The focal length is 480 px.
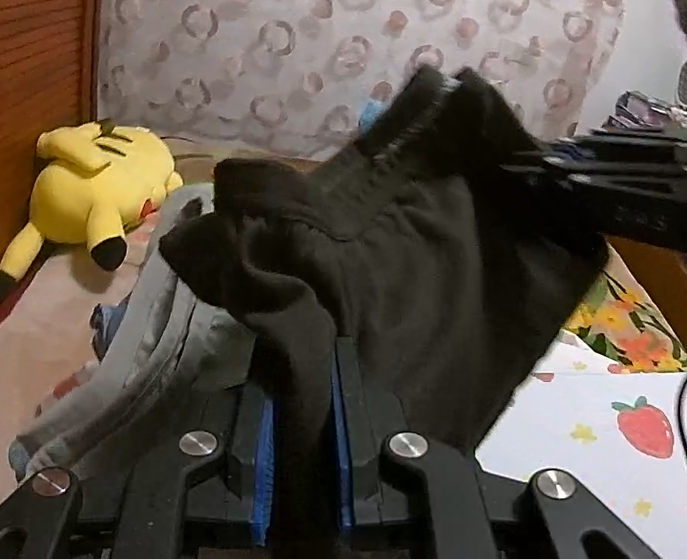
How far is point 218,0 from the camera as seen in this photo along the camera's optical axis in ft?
5.248

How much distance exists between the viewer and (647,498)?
0.311 metres

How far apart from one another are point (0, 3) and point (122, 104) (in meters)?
1.430

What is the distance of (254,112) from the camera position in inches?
74.01

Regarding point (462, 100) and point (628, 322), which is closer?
point (462, 100)

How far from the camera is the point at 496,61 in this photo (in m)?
1.795

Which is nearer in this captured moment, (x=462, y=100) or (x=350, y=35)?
(x=462, y=100)

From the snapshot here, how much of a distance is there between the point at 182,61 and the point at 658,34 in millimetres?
2183

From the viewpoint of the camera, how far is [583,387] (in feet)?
1.346

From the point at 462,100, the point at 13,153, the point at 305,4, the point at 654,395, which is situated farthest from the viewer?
the point at 305,4

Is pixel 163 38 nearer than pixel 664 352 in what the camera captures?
No

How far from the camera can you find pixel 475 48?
1770mm

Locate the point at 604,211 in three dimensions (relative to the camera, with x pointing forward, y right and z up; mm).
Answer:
(168, 103, 24)

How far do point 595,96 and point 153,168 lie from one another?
6.331ft

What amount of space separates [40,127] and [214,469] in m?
0.925

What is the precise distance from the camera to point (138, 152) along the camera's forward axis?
897mm

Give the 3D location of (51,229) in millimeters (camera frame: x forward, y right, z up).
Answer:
(731, -511, 79)

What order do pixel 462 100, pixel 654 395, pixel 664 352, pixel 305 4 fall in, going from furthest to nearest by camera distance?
1. pixel 305 4
2. pixel 664 352
3. pixel 654 395
4. pixel 462 100

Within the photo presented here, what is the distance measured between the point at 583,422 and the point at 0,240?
882mm

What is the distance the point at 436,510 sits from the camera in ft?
0.215

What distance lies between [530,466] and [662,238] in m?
0.236

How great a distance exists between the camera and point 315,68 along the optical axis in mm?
1788

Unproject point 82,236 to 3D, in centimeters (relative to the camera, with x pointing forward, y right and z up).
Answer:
(73.1, -44.2, 6.6)
